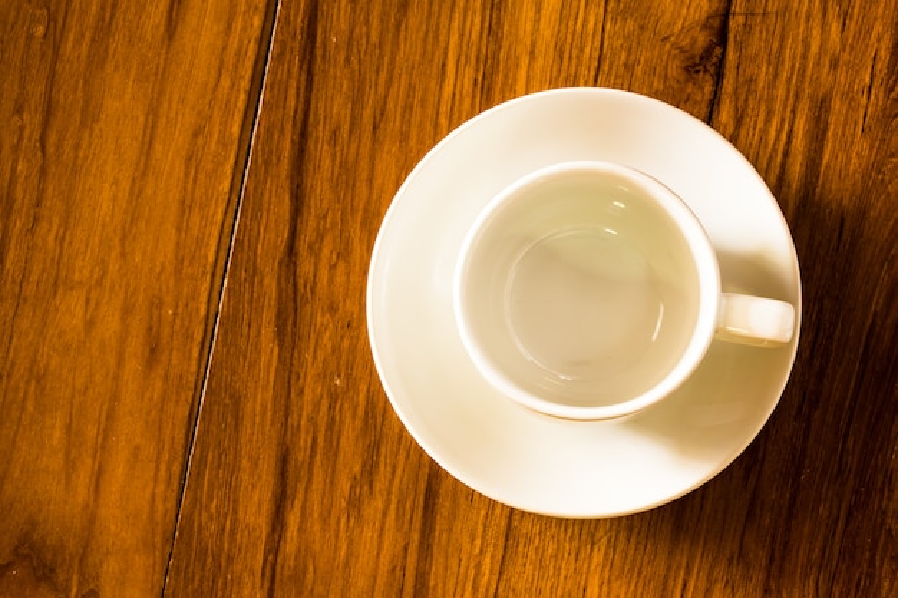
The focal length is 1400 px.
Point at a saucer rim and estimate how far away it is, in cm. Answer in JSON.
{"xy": [379, 273], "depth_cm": 48.6}
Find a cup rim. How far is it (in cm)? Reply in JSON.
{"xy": [705, 294], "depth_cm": 44.6}
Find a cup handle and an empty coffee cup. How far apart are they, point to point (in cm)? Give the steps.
Cup handle: pixel (755, 320), depth: about 43.6 cm
Empty coffee cup: pixel (597, 291), depth: about 48.8 cm
Difference in the image plane: about 4.5 cm
Depth difference = 48.8 - 43.6 = 5.2 cm
Distance = sqrt(difference in the image plane^2 + depth difference^2) = sqrt(4.5^2 + 5.2^2) = 6.9 cm
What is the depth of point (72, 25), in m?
0.56
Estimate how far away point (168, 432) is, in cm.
54.9
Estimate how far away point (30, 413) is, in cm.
55.8
